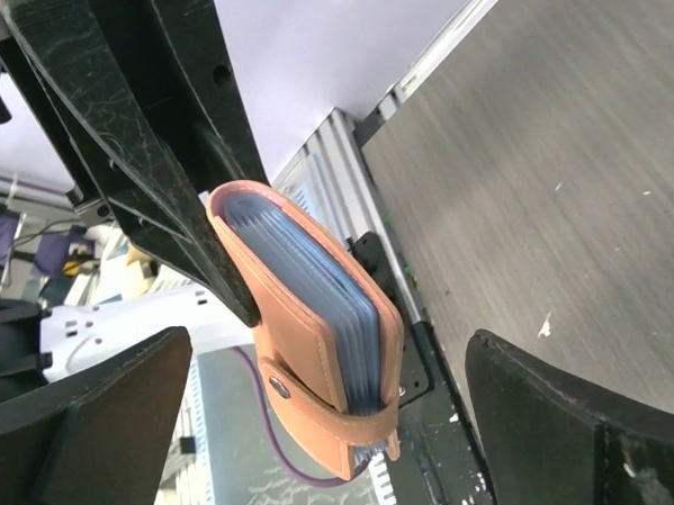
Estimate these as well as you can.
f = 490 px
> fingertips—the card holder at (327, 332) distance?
1.7 cm away.
